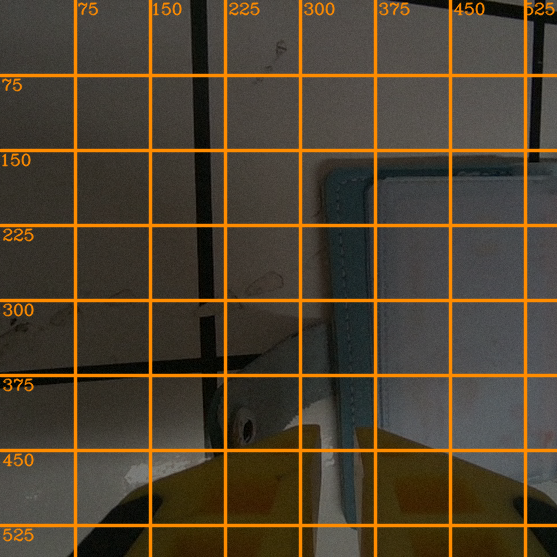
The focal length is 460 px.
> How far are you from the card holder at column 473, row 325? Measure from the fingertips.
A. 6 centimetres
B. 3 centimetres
A
